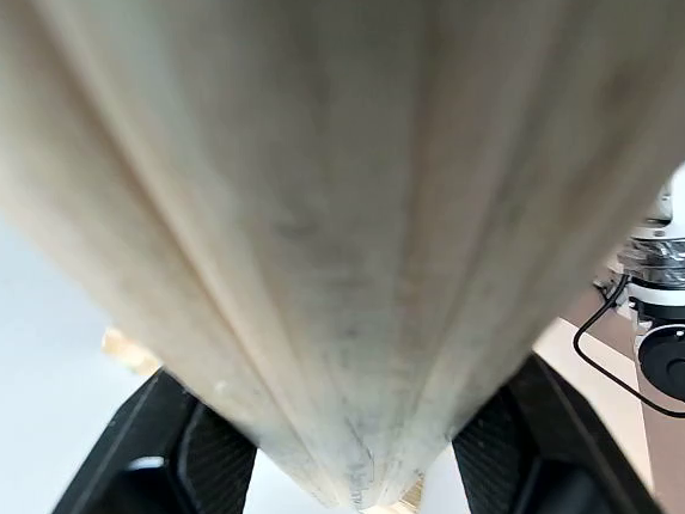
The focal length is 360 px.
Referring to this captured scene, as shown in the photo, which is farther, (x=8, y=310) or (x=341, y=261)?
(x=8, y=310)

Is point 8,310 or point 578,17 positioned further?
point 8,310

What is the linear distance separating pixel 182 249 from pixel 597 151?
0.160ft

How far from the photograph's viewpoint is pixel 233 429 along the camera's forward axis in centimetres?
6.6

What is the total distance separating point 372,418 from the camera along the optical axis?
0.063 meters

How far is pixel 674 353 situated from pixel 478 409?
34.2 cm

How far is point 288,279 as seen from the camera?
4.6 cm

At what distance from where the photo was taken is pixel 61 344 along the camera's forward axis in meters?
0.249

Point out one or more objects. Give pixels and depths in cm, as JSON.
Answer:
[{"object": "leg", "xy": [330, 203], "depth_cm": 4.1}]

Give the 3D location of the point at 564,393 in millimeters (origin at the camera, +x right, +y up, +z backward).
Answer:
(37, -23, -59)

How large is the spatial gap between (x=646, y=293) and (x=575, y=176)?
36.3 centimetres

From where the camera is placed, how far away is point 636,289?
12.58 inches

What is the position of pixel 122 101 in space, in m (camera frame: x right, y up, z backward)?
(-0.022, 0.015, -0.037)

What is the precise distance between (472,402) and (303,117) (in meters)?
0.055

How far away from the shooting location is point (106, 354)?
0.835 feet

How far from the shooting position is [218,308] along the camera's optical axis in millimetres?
50

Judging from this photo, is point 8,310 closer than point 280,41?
No

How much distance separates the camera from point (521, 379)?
2.42 inches
